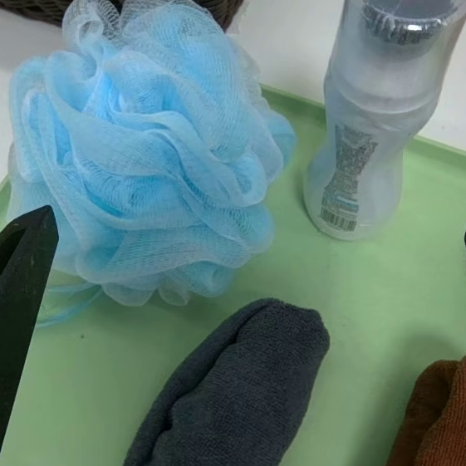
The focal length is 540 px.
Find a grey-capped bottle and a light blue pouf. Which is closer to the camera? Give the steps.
Grey-capped bottle: at (383, 95), depth ≈ 18.2 cm
Light blue pouf: at (151, 154), depth ≈ 20.7 cm
Depths: 18.2 < 20.7
Closer to the camera: grey-capped bottle
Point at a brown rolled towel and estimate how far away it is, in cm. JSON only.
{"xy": [465, 453], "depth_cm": 20.2}
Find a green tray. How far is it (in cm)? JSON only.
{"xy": [408, 294], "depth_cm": 28.8}
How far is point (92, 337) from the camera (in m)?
0.29
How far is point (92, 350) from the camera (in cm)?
28.7
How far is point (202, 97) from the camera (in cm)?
21.6
